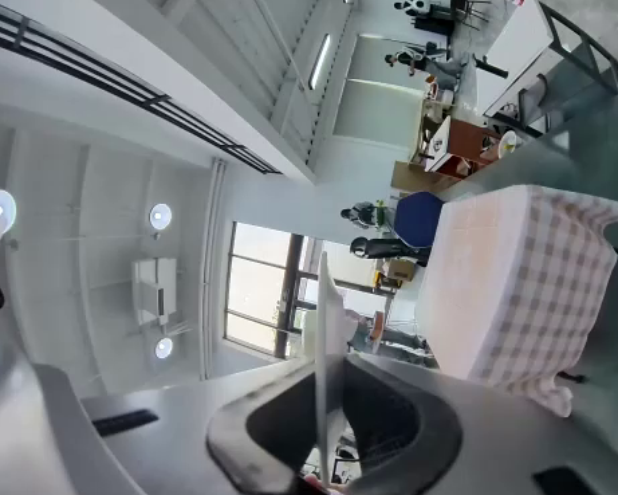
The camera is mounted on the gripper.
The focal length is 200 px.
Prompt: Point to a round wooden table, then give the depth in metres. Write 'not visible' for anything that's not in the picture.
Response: not visible

Prompt: Quick one: depth of pixel <405, 240>? No need to be exact.
Response: 1.5 m

Prompt: When you look at this picture and think about how far things are from the camera, which would you say is nearer, pixel <241, 107> or pixel <304, 105>?
Response: pixel <241, 107>

